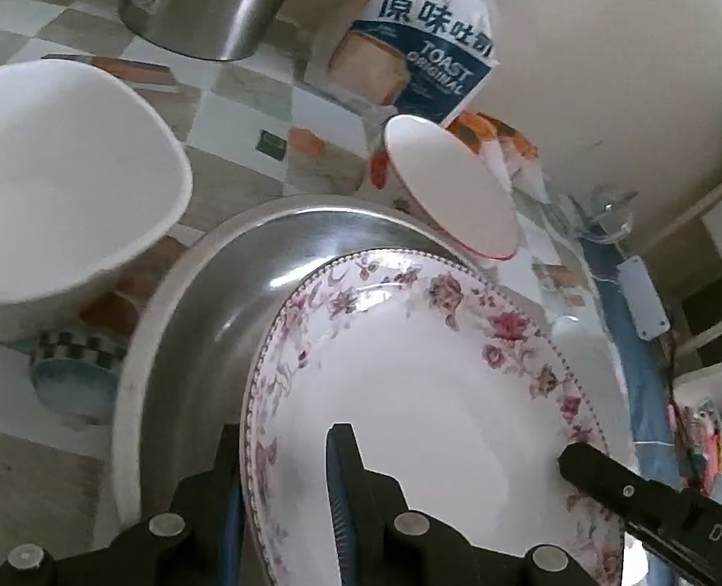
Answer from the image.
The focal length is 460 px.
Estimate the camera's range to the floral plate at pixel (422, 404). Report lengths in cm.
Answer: 17.6 centimeters
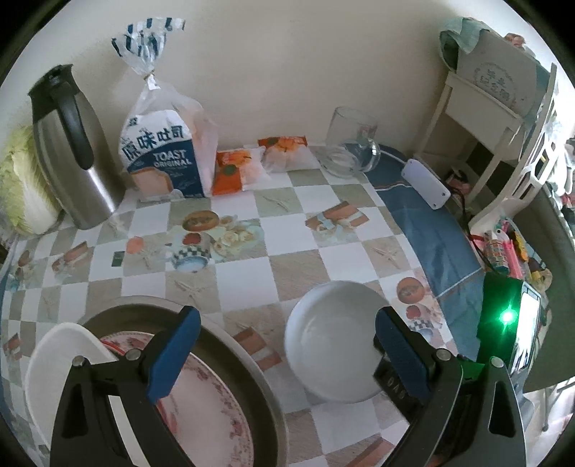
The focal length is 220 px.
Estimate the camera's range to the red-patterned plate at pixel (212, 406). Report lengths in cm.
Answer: 14.5 centimeters
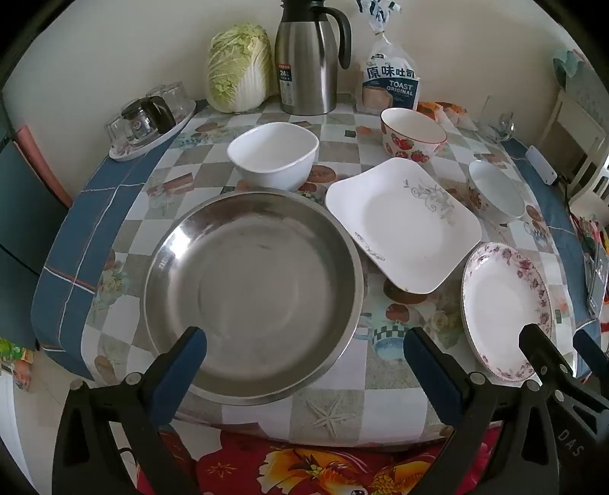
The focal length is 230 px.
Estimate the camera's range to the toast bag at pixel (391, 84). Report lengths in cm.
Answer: 33.3 centimeters
